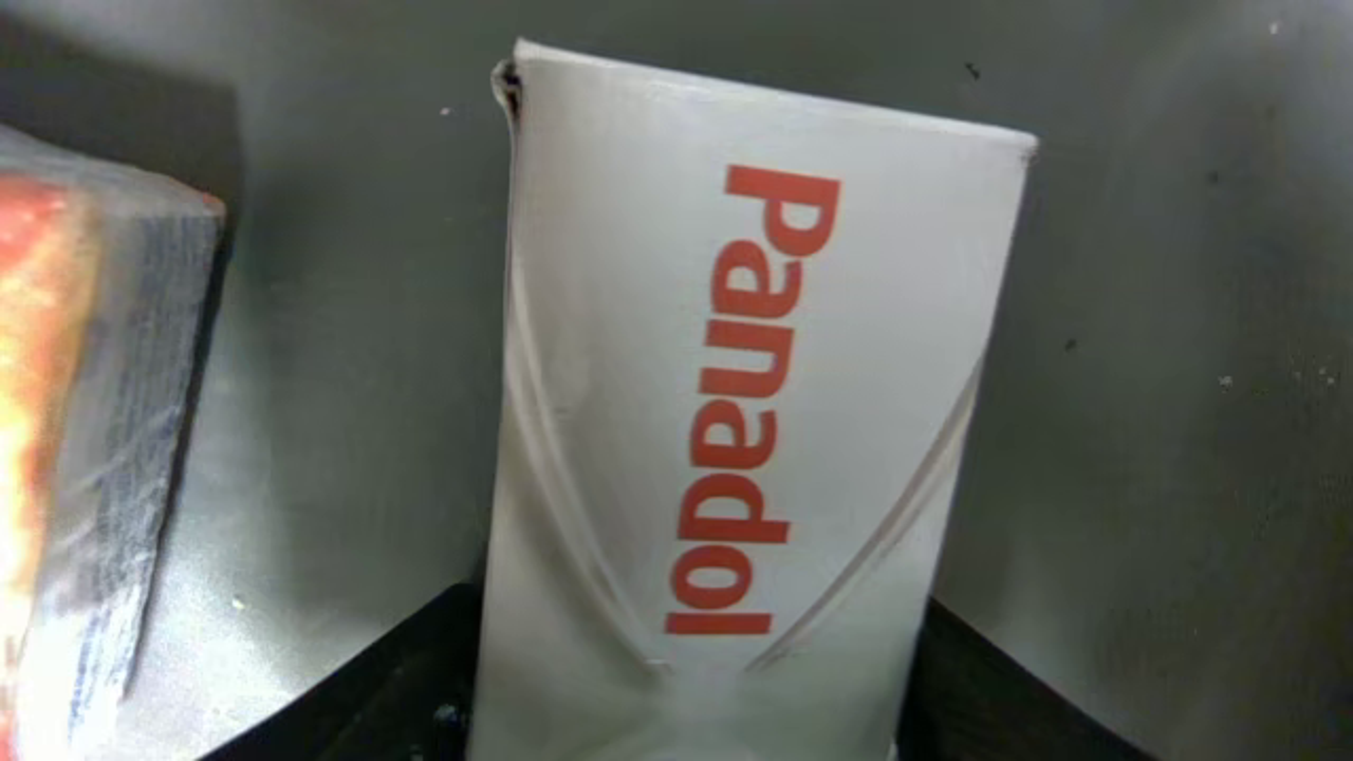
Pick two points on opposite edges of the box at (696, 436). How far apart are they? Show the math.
True size ≈ 4.8 cm
Edges: (505, 402), (952, 483)
Apparent size = √((952 - 505)² + (483 - 402)²) = 454 px
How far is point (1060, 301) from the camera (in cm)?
9.1
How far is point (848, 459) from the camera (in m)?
0.07
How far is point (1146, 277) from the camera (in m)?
0.09
